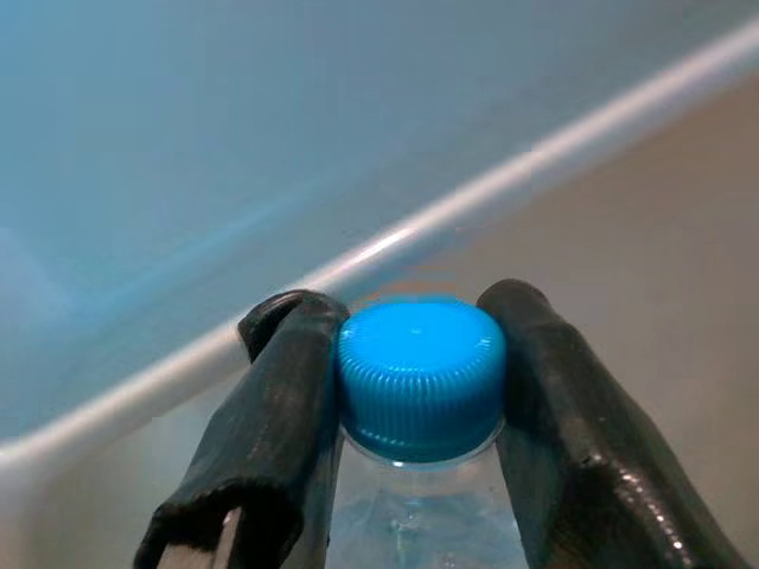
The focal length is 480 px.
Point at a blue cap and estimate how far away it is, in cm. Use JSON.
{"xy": [422, 364], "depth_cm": 7.5}
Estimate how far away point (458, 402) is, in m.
0.073
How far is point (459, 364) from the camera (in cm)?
7.5
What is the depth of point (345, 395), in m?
0.077
